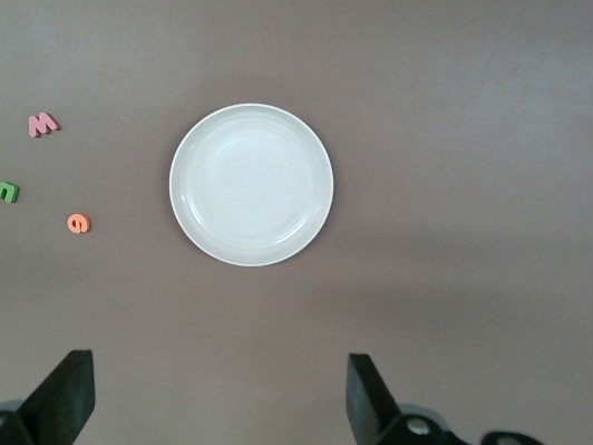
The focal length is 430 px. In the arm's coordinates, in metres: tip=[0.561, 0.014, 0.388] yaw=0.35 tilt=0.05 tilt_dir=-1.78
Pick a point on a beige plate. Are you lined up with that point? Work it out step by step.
Beige plate: at (252, 184)
Going straight down, the gripper lands at: (249, 204)
Gap right in the picture ≈ 0.004 m
Gap up in the picture ≈ 0.025 m
Picture right, in the arm's axes = (cos(yaw), sin(yaw)) = (cos(0.35), sin(0.35)) = (0.939, 0.343)
Picture up, in the arm's axes = (-sin(yaw), cos(yaw)) = (-0.343, 0.939)
Move = gap right × picture right + gap up × picture up = 0.004 × (0.939, 0.343) + 0.025 × (-0.343, 0.939) = (-0.005, 0.025) m
Target = tip + move = (0.561, 0.014) + (-0.005, 0.025) = (0.556, 0.039) m
Distance to move = √((-0.005)² + 0.025²) = 0.025 m
Lined up (within 0.02 m)? 0.025 ≥ 0.02, so no
